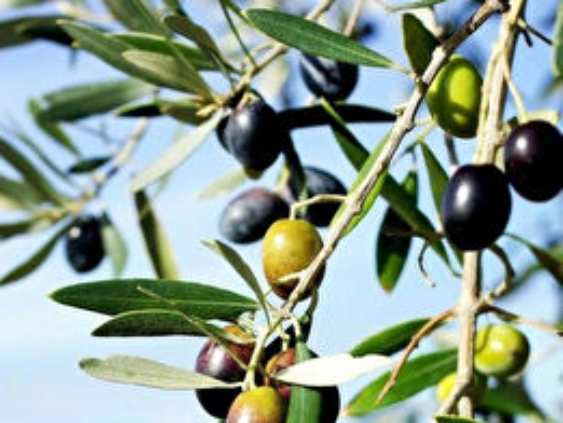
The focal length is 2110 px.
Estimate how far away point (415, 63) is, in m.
0.53
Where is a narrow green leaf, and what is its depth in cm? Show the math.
Pixel: (167, 290)
Endpoints: (52, 294), (257, 305)
Size in pixels = √((257 − 52)² + (305 − 294)²) = 205 px
Real size ≈ 4.9 cm
Distance = focal length × real size ÷ size in pixels = 2110 × 4.9 ÷ 205 = 50.4 cm
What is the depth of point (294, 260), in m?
0.51
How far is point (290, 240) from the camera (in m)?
0.51
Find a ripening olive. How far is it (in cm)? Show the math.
Pixel: (223, 370)
Endpoints: (212, 415), (236, 326)
Size in pixels = √((236 − 212)² + (415 − 326)²) = 92 px
Real size ≈ 2.2 cm
Distance = focal length × real size ÷ size in pixels = 2110 × 2.2 ÷ 92 = 50.5 cm
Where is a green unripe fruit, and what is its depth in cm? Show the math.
Pixel: (456, 98)
Endpoints: (456, 137), (458, 55)
Size in pixels = √((458 − 456)² + (137 − 55)²) = 82 px
Real size ≈ 2.2 cm
Distance = focal length × real size ÷ size in pixels = 2110 × 2.2 ÷ 82 = 56.6 cm
